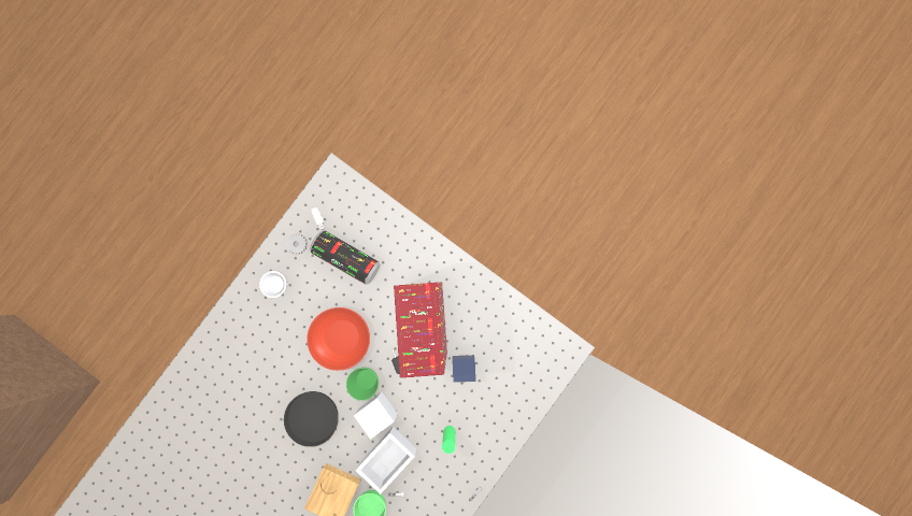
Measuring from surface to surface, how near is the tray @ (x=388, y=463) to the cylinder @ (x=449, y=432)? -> 62 mm
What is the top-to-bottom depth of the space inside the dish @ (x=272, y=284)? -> 11 mm
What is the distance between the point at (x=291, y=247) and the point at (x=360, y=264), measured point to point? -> 161 mm
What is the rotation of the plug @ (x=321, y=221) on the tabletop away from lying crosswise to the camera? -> 66 degrees
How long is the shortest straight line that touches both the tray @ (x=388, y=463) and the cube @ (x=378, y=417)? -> 14 mm
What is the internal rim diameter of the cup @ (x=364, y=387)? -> 60 mm
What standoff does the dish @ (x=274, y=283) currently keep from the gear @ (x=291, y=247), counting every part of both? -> 45 mm
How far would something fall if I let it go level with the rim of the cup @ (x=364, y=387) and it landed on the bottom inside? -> 43 mm
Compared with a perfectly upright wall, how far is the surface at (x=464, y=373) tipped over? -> 90 degrees
